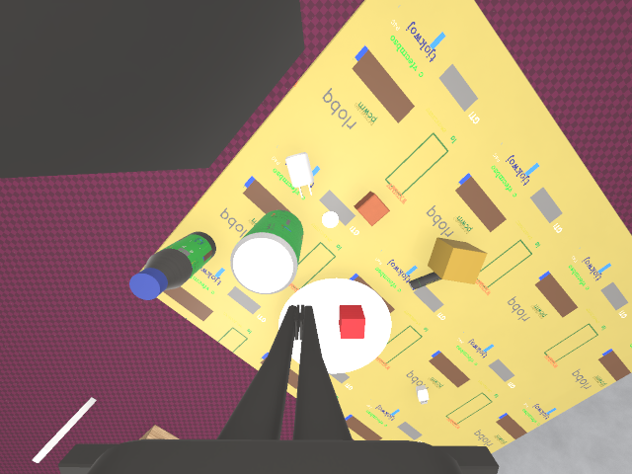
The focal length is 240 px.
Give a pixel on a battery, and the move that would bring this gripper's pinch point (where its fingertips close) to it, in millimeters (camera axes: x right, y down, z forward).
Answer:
[424, 280], offset (171, 14, 195)

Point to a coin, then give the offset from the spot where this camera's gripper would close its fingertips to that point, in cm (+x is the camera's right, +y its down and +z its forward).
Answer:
(330, 219), offset (3.1, -7.6, 17.9)

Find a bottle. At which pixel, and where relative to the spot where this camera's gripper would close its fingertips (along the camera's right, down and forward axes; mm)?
(173, 266), offset (-146, -20, 100)

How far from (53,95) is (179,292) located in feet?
1.033

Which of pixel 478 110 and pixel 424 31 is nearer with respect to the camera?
pixel 424 31

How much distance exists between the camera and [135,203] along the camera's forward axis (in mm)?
1069

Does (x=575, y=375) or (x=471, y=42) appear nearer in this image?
(x=471, y=42)

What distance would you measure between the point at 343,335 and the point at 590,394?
0.491m

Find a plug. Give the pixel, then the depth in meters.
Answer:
(299, 170), 0.297 meters

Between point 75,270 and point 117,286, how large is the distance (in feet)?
0.658

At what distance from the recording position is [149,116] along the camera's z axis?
0.499m

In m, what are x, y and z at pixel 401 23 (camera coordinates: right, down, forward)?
(0.098, -0.245, 0.275)

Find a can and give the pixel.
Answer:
(269,253)

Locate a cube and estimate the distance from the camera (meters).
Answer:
(371, 208), 0.308 meters

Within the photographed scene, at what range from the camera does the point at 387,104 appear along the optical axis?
11.79 inches

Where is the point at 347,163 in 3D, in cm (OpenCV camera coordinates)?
(4.1, -9.8, 32.0)

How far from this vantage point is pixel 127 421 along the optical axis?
146.1cm

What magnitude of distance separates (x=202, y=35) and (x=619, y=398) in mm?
1042

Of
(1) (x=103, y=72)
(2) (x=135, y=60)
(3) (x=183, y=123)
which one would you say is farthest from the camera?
(3) (x=183, y=123)

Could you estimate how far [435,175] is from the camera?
0.325m

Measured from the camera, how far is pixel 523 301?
0.382m

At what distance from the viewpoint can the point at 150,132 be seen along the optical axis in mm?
542

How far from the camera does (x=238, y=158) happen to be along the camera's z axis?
0.319 metres
